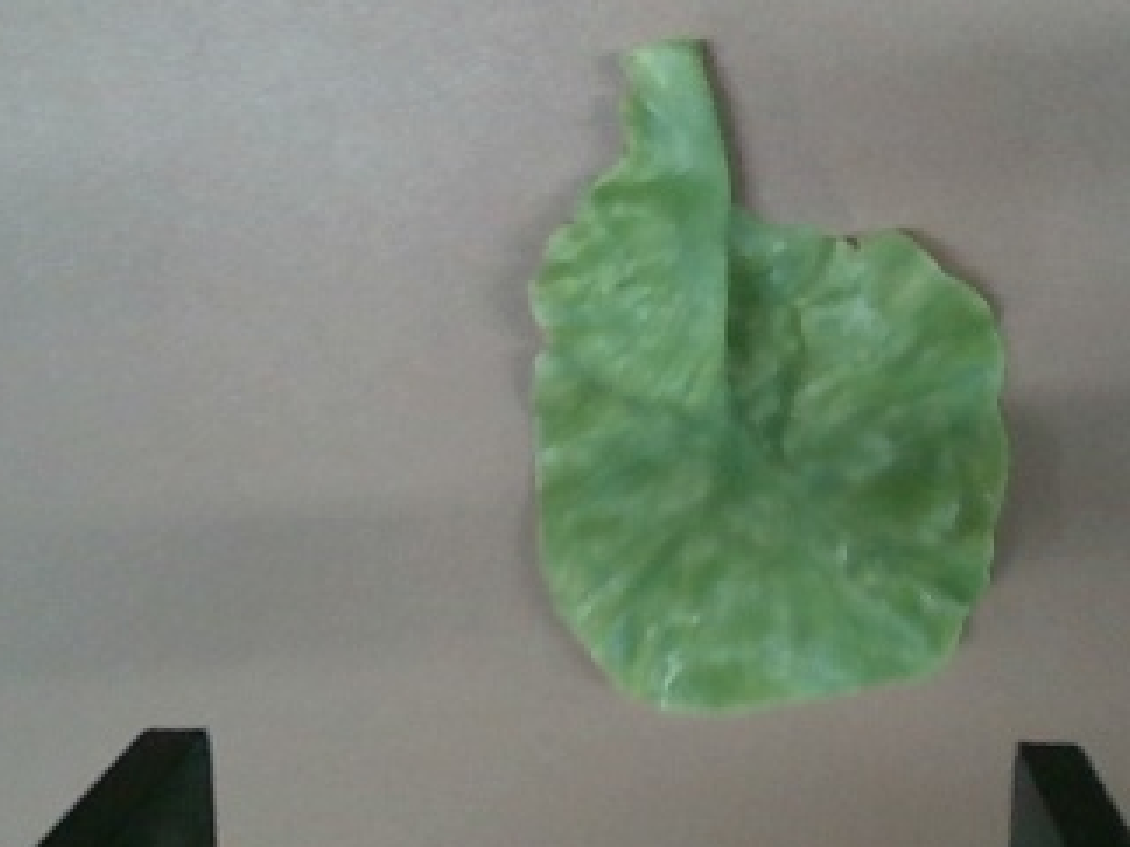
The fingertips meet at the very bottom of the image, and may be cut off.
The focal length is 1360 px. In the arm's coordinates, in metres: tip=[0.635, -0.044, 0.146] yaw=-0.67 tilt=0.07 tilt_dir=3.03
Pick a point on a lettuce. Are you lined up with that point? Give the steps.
Lettuce: at (767, 453)
Spot straight below the gripper: (690, 500)
Offset right in the image ≈ 0.018 m
Offset up in the image ≈ 0.010 m
Image right, in the arm's axes = (cos(yaw), sin(yaw)) = (cos(-0.67), sin(-0.67)) = (0.784, -0.621)
Image up, in the arm's axes = (-sin(yaw), cos(yaw)) = (0.621, 0.784)
Move = offset right * image right + offset up * image up = 0.018 * (0.784, -0.621) + 0.010 * (0.621, 0.784) = (0.020, -0.003) m
Goal = tip + move = (0.635, -0.044) + (0.020, -0.003) = (0.655, -0.047) m
Length of the move = sqrt(0.020^2 + (-0.003)^2) = 0.02022 m
Lined up (within 0.02 m)? 0.02022 >= 0.02, so no
